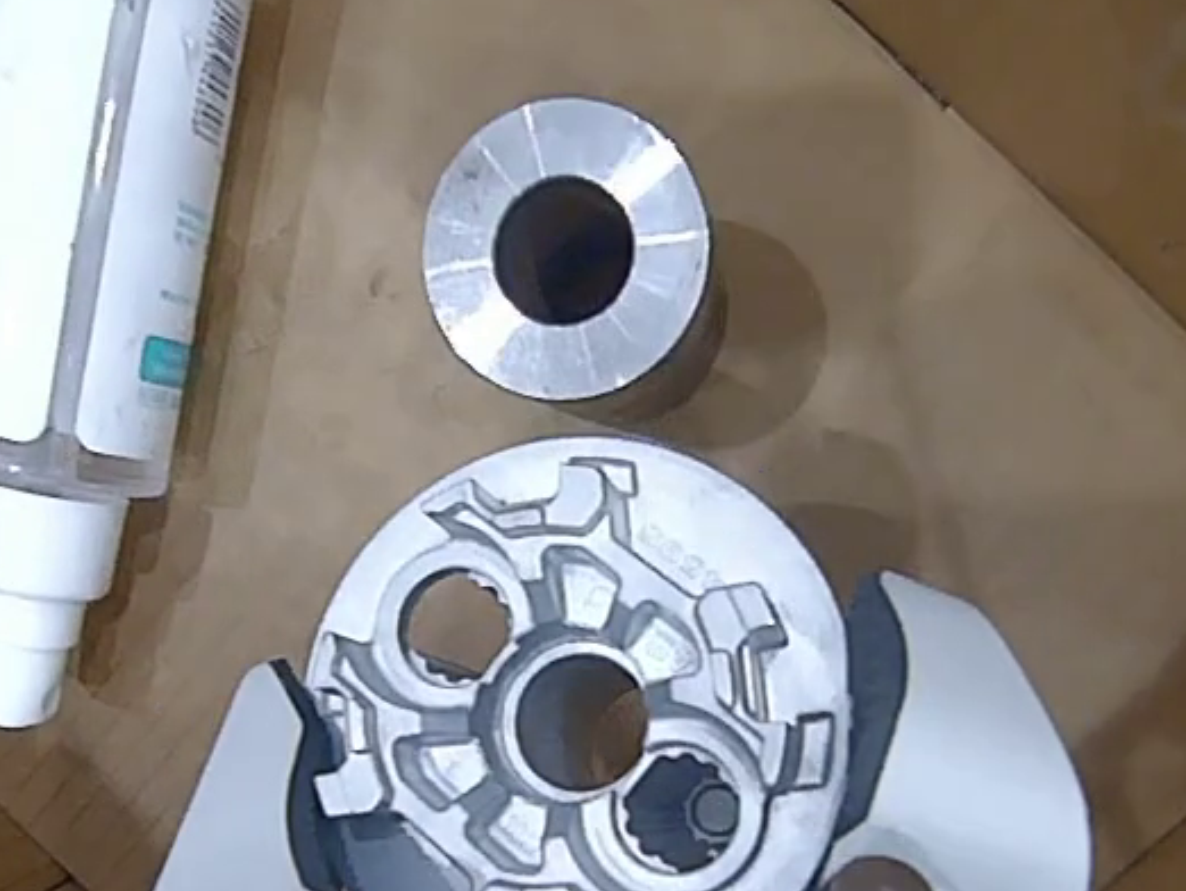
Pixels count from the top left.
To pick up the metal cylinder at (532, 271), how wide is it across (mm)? It's about 39mm across.
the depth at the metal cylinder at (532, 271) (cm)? I'd say 16.4cm.
